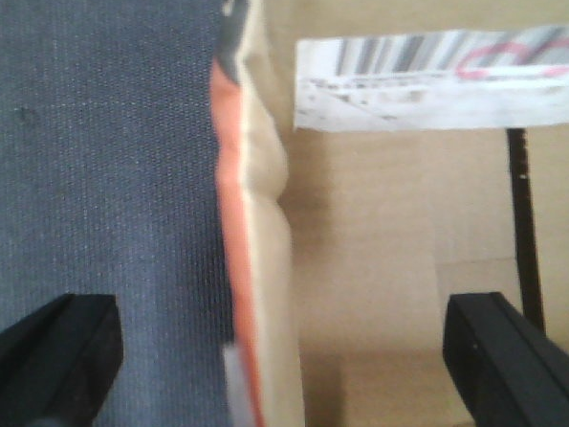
The distance between the camera and the surface at (207, 367) comes out to 21.6 cm.
In this photo, of the surface at (301, 200) and the surface at (349, 82), the one closer to the camera is the surface at (349, 82).
The image puts the surface at (433, 257) at a depth of 22.6 cm.
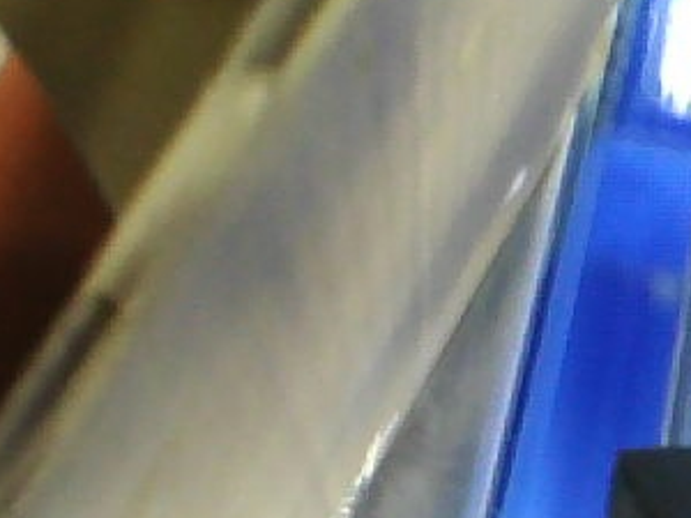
The distance between the camera and the surface at (344, 408) comes out to 20.1 cm.
In this photo, of the surface at (503, 406) and the surface at (236, 436), the one closer to the camera is the surface at (236, 436).
The image puts the surface at (51, 364) at a depth of 8.8 cm.
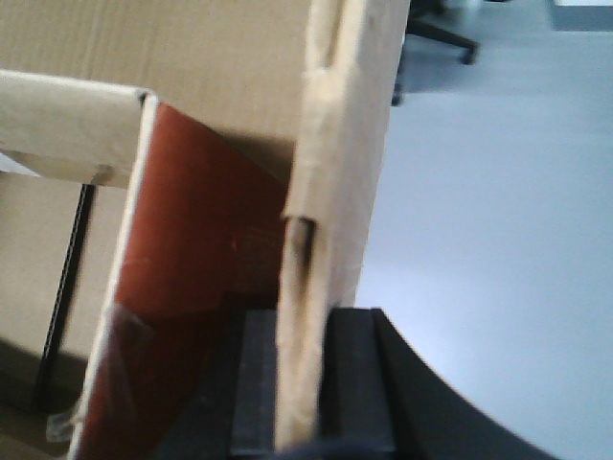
The distance between the camera and the surface at (199, 149) comes out to 15.6 cm.
In this photo, of the surface at (49, 294) and the surface at (338, 108), the one closer to the camera is the surface at (338, 108).
The image puts the surface at (363, 426) at a depth of 7.4 cm.
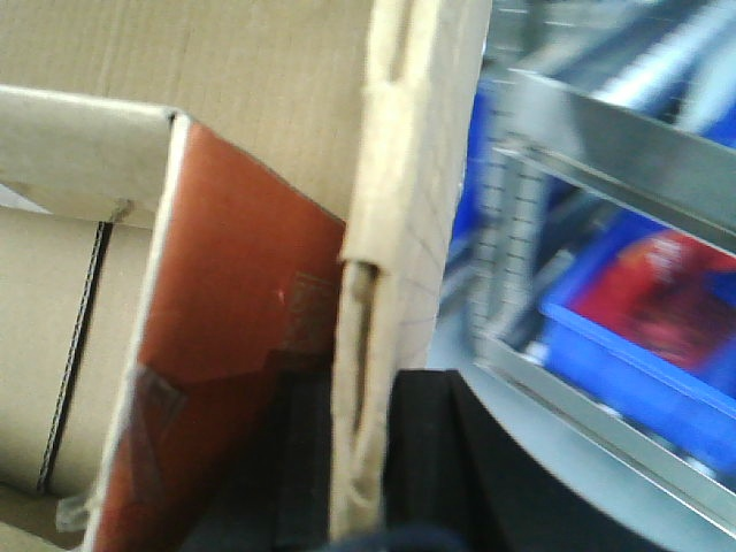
The distance between the camera and the surface at (650, 397) comes out to 85.6 cm.
In this photo, of the surface at (129, 418) and the surface at (83, 92), the one closer to the camera is the surface at (129, 418).
The image puts the surface at (217, 159) at a depth of 9.7 cm.
